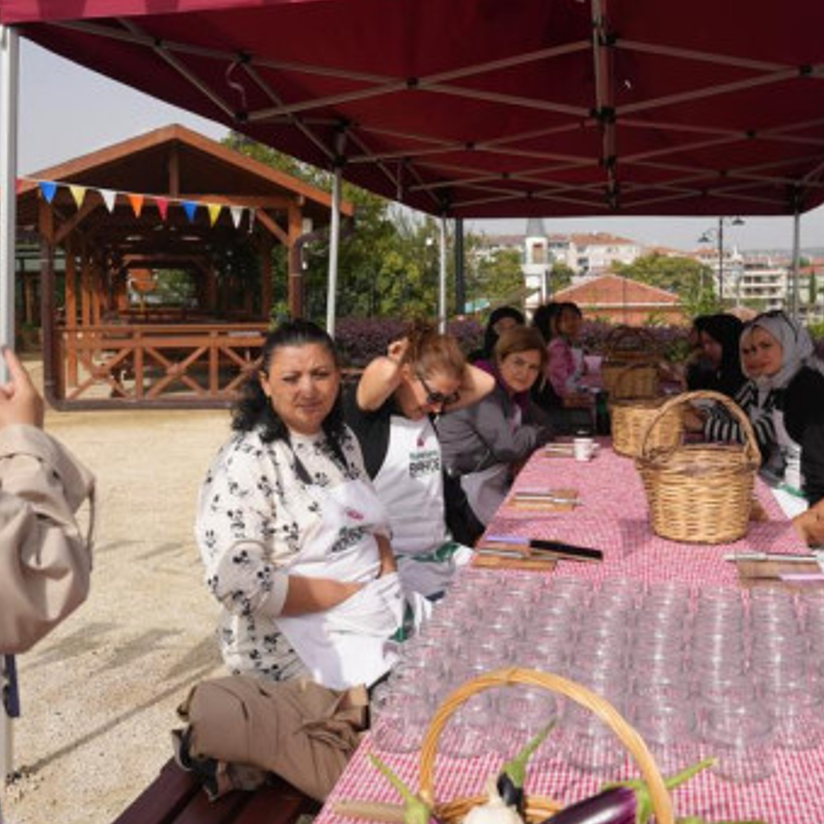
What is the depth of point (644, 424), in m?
4.41
